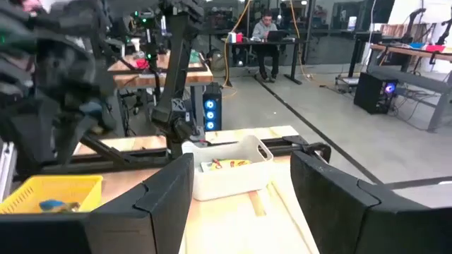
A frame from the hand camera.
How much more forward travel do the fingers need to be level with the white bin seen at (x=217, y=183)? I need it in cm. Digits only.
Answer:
31.2
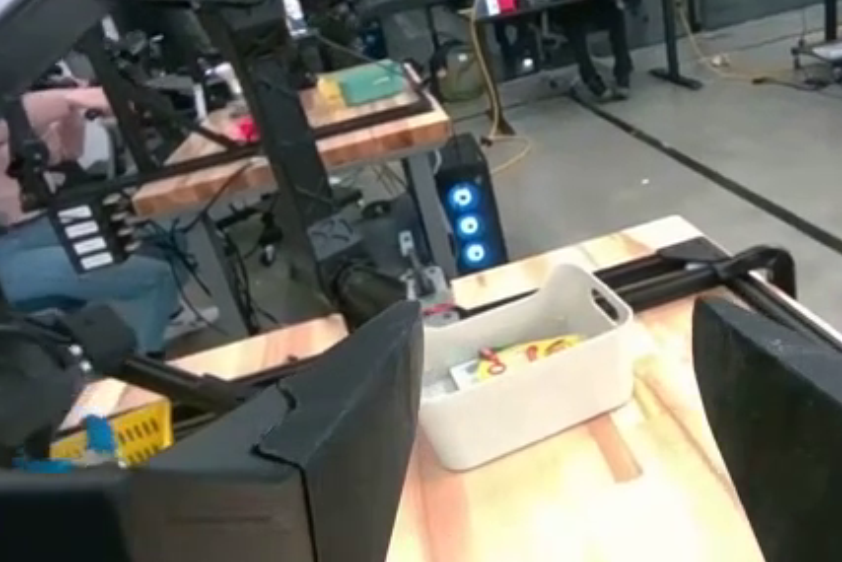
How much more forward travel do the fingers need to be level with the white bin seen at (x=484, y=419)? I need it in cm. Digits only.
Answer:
31.4
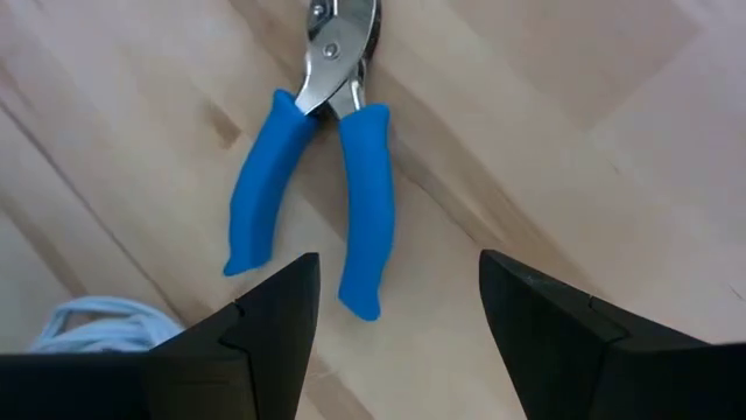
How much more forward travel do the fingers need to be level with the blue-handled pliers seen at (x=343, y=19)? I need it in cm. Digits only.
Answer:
5.0
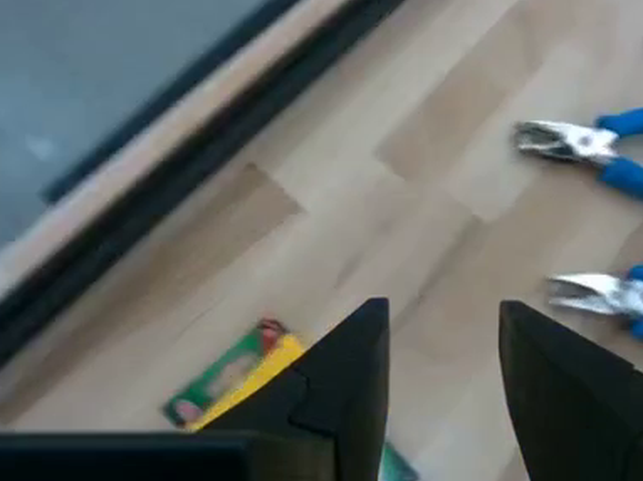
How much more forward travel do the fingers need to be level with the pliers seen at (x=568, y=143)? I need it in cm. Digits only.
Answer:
24.9
